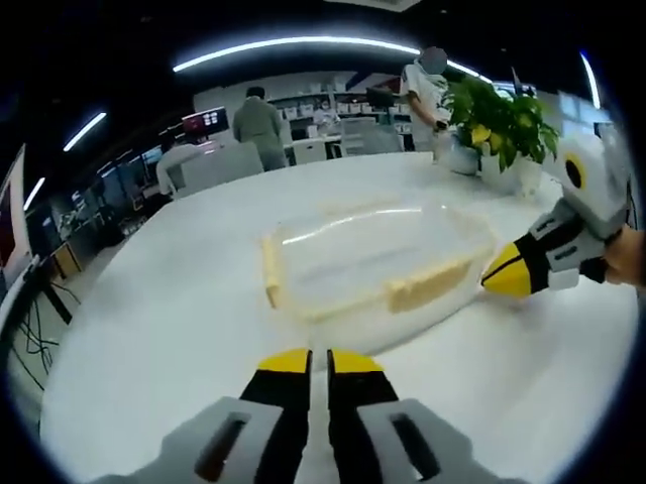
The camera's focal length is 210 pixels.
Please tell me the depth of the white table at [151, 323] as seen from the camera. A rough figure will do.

About 0.19 metres.

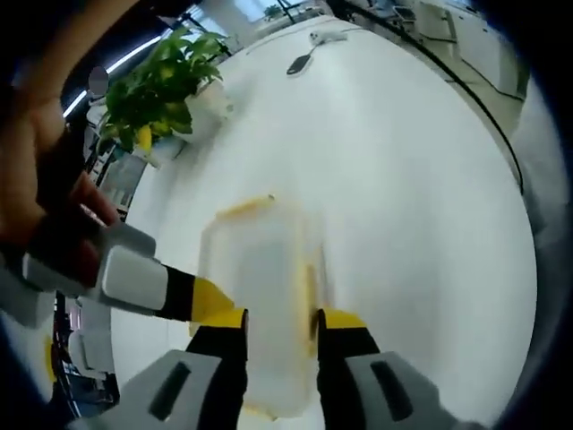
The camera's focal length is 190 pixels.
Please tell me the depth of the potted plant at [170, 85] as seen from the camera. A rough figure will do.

About 0.27 metres.

